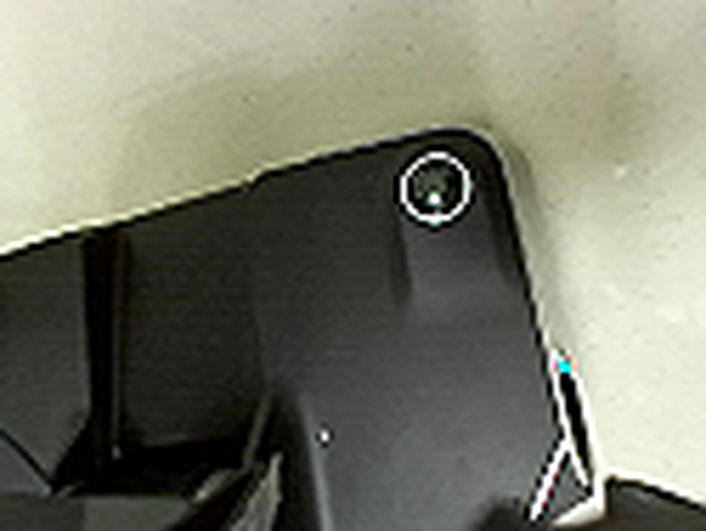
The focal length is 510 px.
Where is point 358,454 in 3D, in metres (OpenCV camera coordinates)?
(0.005, 0.147, 0.397)

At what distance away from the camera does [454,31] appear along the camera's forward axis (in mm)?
661

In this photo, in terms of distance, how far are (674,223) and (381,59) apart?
419 millimetres

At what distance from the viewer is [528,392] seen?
0.36 m

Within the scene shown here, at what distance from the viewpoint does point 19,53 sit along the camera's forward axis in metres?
0.90

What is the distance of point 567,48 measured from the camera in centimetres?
61.4

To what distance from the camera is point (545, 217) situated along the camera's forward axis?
2.020 ft

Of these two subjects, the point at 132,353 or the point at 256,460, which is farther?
the point at 132,353

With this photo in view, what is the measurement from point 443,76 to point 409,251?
1.201ft

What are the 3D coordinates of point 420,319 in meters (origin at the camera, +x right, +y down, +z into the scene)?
(0.052, 0.041, 0.392)

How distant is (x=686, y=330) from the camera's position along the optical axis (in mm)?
565

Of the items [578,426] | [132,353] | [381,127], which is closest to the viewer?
[578,426]

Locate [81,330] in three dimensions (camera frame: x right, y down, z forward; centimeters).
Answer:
(-26.8, 6.4, 50.9)

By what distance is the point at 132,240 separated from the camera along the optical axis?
0.56 meters

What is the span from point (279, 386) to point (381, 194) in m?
0.18

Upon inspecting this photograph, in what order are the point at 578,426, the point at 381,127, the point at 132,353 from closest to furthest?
the point at 578,426
the point at 132,353
the point at 381,127

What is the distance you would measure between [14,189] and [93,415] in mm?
605

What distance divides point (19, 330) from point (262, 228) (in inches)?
11.97

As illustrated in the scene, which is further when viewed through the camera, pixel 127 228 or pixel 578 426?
pixel 127 228

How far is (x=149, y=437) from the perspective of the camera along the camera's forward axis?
1.640 ft

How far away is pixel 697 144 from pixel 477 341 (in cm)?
39.9

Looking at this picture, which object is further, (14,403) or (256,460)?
(14,403)

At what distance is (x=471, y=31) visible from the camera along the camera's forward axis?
2.145ft
